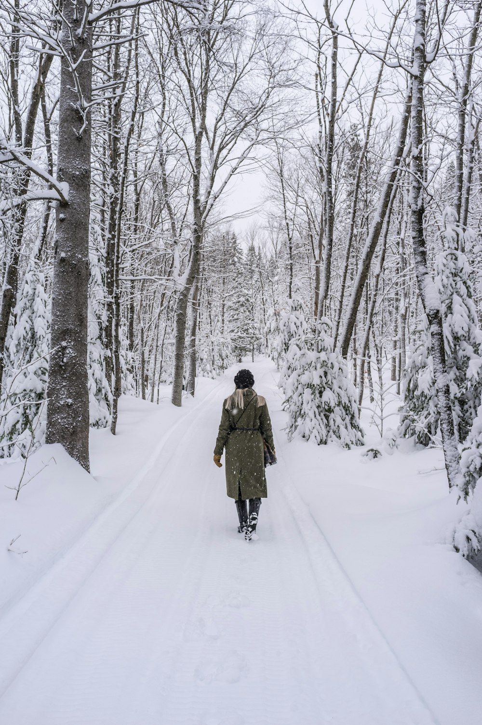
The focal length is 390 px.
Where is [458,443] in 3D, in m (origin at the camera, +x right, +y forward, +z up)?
(3.29, 5.93, -1.23)

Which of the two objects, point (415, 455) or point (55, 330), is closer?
point (55, 330)

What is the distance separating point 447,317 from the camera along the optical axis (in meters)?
5.96

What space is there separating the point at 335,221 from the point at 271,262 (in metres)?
30.4

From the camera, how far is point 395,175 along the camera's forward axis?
1020 cm

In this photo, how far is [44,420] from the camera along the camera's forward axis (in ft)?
23.1

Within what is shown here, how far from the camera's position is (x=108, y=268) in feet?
32.1

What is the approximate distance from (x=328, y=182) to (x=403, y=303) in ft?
37.3

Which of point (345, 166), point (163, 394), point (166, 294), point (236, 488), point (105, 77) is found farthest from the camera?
point (163, 394)

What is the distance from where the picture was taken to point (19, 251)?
8.02 m

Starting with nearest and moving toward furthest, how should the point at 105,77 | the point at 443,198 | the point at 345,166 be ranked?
the point at 443,198, the point at 105,77, the point at 345,166

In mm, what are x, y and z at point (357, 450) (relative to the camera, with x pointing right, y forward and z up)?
(2221, 7480, -1687)

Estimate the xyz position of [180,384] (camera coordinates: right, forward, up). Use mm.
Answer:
(-2231, 14578, -815)

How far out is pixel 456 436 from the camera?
17.7 ft

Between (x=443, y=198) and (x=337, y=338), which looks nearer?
(x=443, y=198)

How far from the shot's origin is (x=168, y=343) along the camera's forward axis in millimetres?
24125

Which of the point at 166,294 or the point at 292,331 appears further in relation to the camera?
the point at 166,294

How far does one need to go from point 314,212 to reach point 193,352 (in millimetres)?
9272

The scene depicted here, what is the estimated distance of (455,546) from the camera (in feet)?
11.4

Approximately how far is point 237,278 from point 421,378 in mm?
37982

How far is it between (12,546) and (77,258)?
3709 millimetres

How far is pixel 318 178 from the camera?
16188 millimetres

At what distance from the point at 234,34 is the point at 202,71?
876 centimetres
